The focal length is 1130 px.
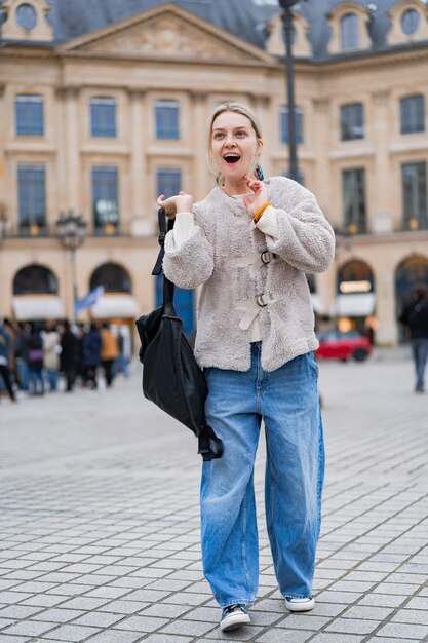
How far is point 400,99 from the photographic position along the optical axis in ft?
182

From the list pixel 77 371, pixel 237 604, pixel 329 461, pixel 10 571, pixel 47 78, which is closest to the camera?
pixel 237 604

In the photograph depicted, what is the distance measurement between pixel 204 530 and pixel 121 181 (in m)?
49.8

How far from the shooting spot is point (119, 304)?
52.6 m

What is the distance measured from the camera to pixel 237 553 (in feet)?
15.1

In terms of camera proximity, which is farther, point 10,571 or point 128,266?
point 128,266

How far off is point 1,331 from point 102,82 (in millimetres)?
33783

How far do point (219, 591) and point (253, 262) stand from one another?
4.38 ft

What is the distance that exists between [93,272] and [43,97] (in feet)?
27.6

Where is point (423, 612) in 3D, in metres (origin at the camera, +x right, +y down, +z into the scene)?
(0.87, 1.21, 4.71)

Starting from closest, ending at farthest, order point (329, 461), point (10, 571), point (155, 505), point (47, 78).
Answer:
point (10, 571), point (155, 505), point (329, 461), point (47, 78)

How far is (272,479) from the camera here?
15.6 feet

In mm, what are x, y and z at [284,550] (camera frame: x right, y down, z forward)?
(293, 946, 4695)

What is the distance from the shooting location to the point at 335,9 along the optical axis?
57406mm

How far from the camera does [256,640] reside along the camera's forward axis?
14.4ft

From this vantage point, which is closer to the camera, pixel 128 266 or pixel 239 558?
pixel 239 558

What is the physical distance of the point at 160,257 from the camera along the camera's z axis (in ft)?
15.7

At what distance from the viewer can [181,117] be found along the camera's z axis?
5447cm

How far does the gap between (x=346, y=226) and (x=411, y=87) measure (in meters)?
7.37

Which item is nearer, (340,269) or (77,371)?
(77,371)

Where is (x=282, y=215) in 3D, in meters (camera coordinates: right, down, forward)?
(0.28, -0.43, 4.54)

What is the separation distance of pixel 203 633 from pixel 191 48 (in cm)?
5198

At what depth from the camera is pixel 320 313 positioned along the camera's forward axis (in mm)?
54000
